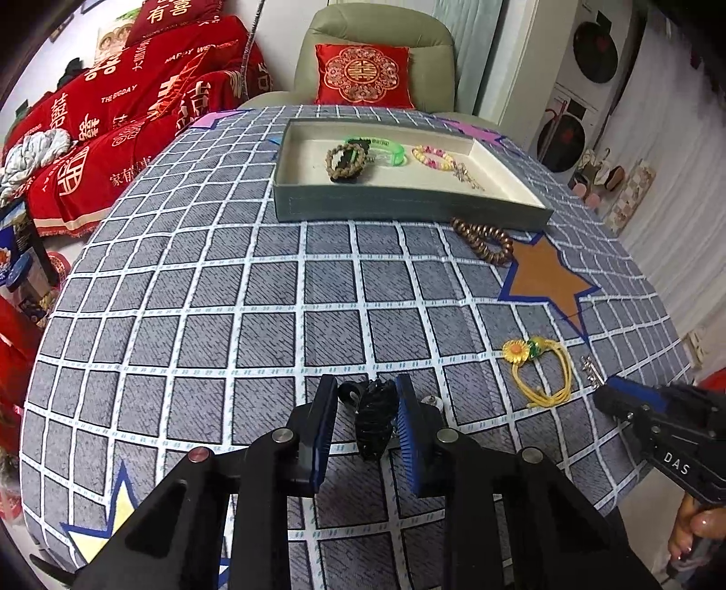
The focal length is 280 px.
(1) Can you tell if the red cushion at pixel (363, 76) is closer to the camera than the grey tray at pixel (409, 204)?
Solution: No.
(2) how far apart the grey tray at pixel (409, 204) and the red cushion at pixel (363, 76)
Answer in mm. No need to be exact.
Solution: 1061
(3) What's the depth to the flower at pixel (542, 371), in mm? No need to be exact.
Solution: 165
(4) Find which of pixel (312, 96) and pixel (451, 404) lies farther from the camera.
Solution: pixel (312, 96)
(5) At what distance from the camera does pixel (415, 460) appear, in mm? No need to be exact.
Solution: 72
